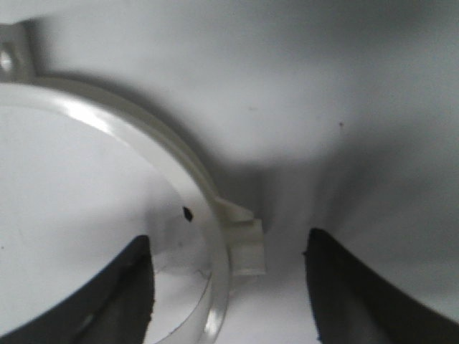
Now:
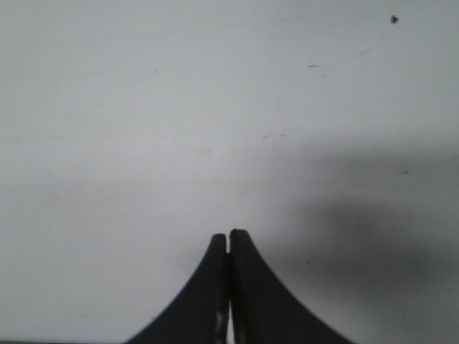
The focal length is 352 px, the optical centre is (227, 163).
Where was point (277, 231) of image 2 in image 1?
out of view
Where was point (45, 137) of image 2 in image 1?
out of view
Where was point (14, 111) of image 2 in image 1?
out of view
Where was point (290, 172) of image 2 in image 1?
out of view
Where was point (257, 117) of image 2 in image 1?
out of view
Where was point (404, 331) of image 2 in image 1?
out of view
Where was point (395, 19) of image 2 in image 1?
[186, 214]
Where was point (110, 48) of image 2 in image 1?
out of view
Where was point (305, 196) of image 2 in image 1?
out of view
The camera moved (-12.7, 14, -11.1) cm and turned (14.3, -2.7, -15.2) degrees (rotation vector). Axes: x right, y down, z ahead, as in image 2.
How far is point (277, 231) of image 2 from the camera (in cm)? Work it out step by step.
In image 1: out of view, so can't triangulate
Depth by eye ≈ 24.7 cm
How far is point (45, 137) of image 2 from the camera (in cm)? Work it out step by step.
In image 1: out of view, so can't triangulate
Depth by eye ≈ 25.9 cm
